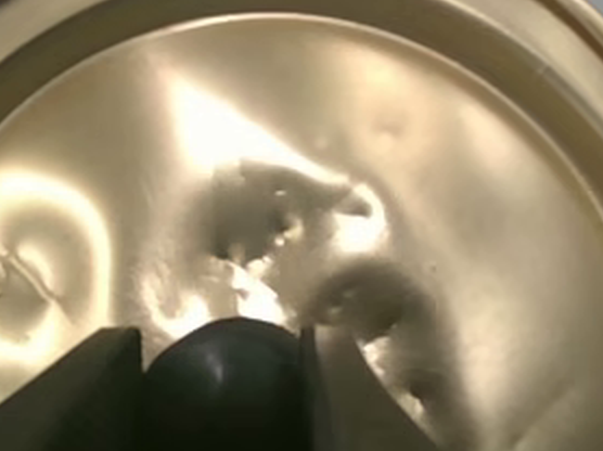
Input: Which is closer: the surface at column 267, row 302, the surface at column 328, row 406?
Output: surface at column 328, row 406
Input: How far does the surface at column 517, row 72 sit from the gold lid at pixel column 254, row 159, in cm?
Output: 4.6
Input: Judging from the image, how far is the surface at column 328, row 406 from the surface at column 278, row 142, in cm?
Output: 5.9
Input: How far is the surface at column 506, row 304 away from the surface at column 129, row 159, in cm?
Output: 6.7
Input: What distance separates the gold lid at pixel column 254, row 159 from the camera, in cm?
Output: 14.0
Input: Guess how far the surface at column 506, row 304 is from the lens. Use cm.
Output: 13.7
